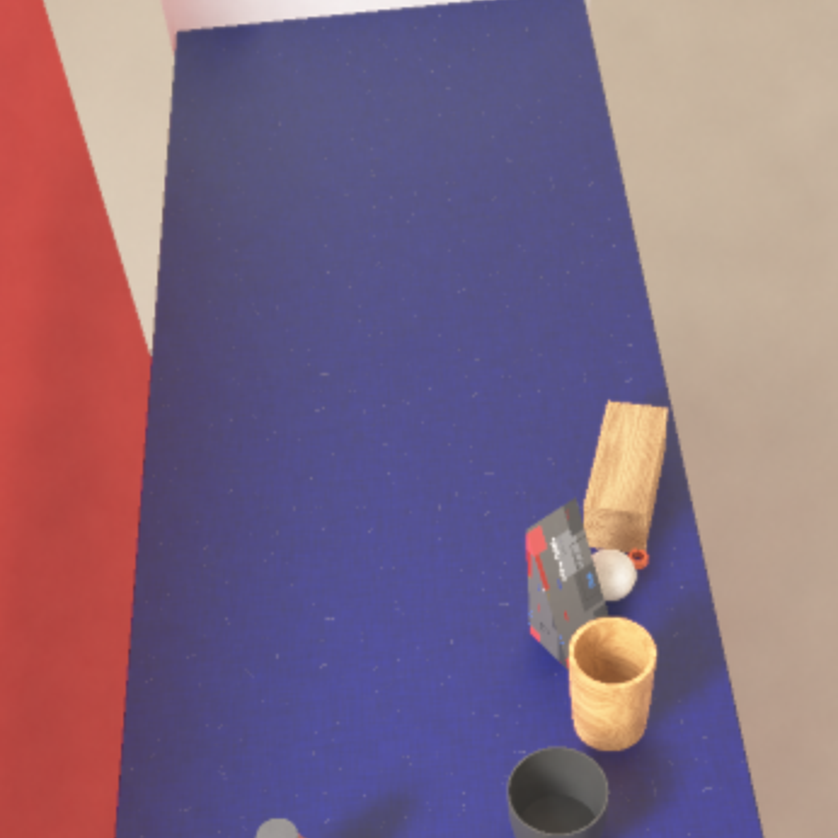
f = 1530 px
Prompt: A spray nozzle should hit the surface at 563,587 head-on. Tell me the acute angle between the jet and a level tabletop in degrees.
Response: 20

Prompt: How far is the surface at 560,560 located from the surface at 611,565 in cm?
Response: 7.9

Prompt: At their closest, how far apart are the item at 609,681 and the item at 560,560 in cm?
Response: 2.9

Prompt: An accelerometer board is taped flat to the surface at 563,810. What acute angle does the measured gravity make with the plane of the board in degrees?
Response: 89

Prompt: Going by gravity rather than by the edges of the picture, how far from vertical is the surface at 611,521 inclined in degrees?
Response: 1

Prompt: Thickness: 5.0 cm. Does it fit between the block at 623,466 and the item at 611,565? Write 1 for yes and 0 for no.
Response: 0

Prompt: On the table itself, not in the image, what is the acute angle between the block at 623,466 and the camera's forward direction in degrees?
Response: 18

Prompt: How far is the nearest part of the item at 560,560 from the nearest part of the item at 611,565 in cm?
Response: 0.8

